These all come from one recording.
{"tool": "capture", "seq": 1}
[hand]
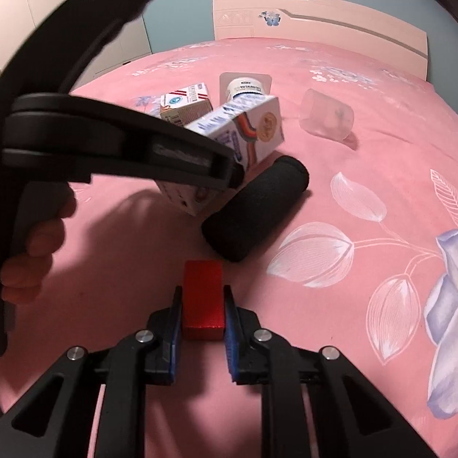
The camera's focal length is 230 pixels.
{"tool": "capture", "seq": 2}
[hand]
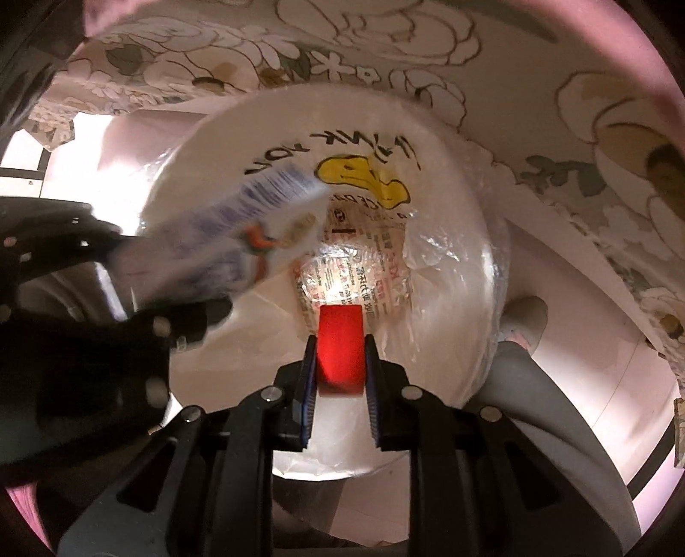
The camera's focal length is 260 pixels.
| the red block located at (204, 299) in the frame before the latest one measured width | 2cm |
